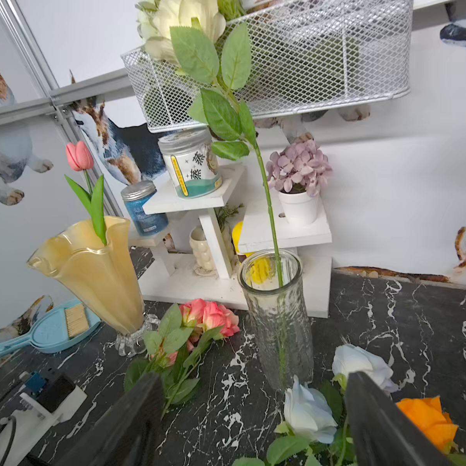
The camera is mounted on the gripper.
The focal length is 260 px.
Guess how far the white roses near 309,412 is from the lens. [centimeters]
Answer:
29.9 centimeters
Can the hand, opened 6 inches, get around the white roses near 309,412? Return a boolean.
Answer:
True
